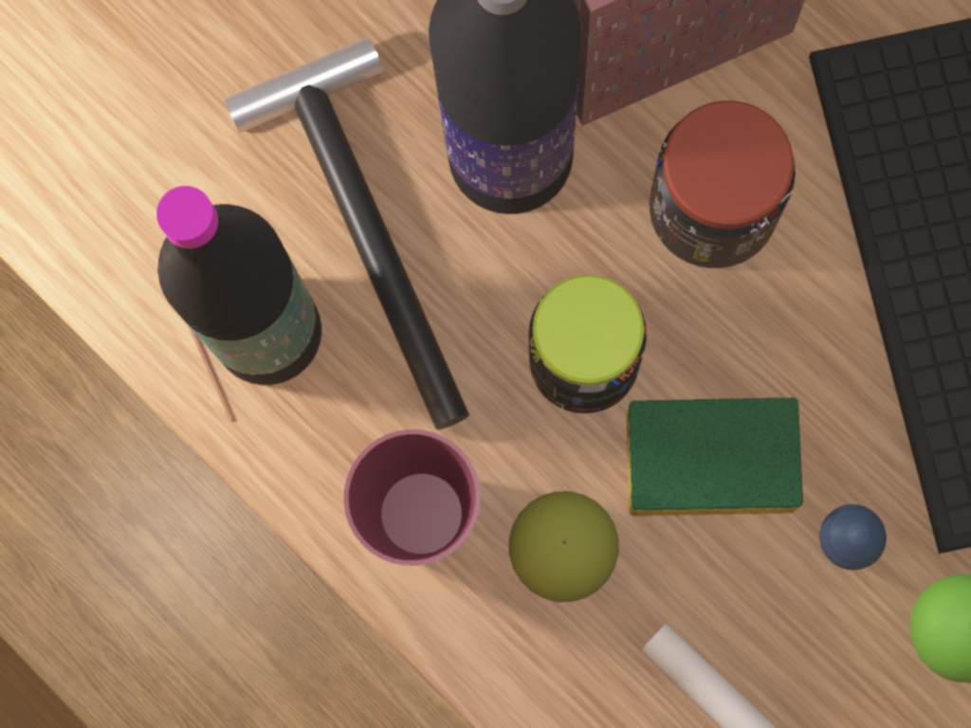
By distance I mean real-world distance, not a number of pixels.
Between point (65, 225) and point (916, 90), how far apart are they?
601mm

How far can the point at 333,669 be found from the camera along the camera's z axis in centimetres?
192.1

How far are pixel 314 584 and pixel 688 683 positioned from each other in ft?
2.68

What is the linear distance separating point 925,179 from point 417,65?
0.36 meters

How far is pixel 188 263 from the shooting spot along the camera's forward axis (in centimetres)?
102.1

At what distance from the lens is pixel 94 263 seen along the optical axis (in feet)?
4.18

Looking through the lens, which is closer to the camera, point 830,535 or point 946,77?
point 830,535

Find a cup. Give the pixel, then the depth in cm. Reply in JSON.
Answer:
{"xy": [412, 497], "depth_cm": 123.3}

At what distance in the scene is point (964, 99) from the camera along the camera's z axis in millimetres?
1262

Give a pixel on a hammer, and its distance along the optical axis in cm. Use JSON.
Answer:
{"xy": [357, 206], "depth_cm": 125.0}

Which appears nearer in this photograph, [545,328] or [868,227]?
[545,328]

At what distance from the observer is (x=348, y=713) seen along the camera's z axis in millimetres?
1912

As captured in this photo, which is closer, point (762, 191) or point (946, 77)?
point (762, 191)

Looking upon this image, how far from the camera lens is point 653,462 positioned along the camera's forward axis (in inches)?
47.09

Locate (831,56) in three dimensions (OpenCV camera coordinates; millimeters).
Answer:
(241, -215, 1273)

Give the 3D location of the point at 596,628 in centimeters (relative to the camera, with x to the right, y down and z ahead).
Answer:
(7.4, 17.7, 121.6)

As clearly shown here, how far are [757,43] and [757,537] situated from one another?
346mm

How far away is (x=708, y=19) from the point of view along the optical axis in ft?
3.88

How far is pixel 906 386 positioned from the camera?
1.23 metres
